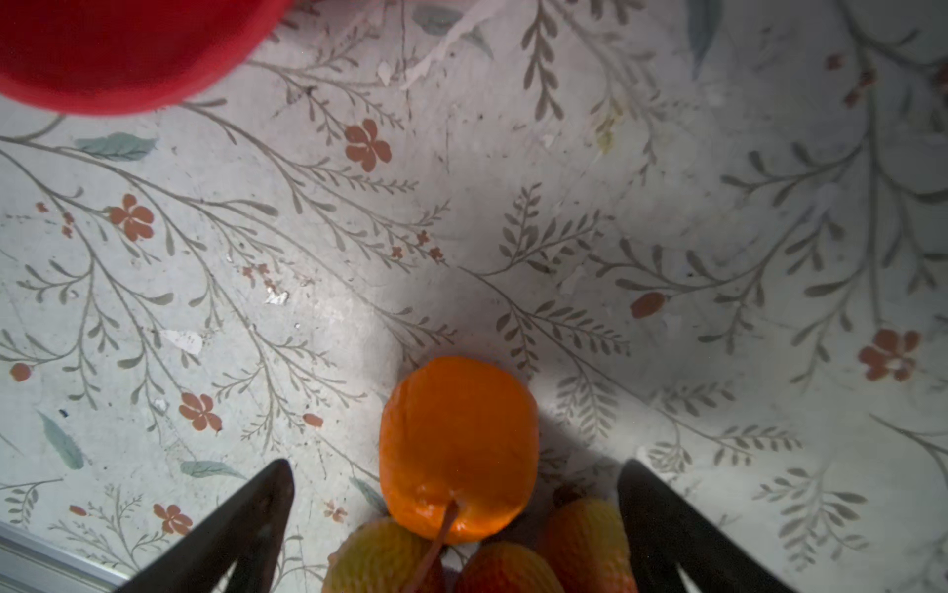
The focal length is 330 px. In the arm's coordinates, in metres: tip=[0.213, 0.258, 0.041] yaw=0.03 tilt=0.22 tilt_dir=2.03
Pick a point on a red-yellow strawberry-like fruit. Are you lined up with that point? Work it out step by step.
Red-yellow strawberry-like fruit: pixel (584, 544)
Where the gripper would land: (453, 478)
Gap right in the picture ≈ 0.043 m
Gap up in the picture ≈ -0.032 m
Picture right, in the arm's axes = (cos(yaw), sin(yaw)) = (cos(0.03), sin(0.03)) = (1.000, 0.030)
Picture up, in the arm's axes = (-sin(yaw), cos(yaw)) = (-0.030, 1.000)
Move = gap right × picture right + gap up × picture up = 0.043 × (1.000, 0.030) + (-0.032) × (-0.030, 1.000) = (0.044, -0.031) m
Goal = tip + move = (0.213, 0.258) + (0.044, -0.031) = (0.257, 0.227) m
Length of the move = √(0.044² + (-0.031)²) = 0.054 m
Lined up (within 0.02 m)? 0.054 ≥ 0.02, so no
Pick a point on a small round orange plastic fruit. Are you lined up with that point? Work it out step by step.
Small round orange plastic fruit: pixel (459, 439)
Where the gripper would land: (453, 478)
Gap right in the picture ≈ 0.002 m
Gap up in the picture ≈ 0.014 m
Picture right, in the arm's axes = (cos(yaw), sin(yaw)) = (cos(0.03), sin(0.03)) = (1.000, 0.030)
Picture up, in the arm's axes = (-sin(yaw), cos(yaw)) = (-0.030, 1.000)
Move = gap right × picture right + gap up × picture up = 0.002 × (1.000, 0.030) + 0.014 × (-0.030, 1.000) = (0.002, 0.014) m
Goal = tip + move = (0.213, 0.258) + (0.002, 0.014) = (0.215, 0.272) m
Length of the move = √(0.002² + 0.014²) = 0.014 m
Lined up (within 0.02 m)? 0.014 < 0.02, so yes
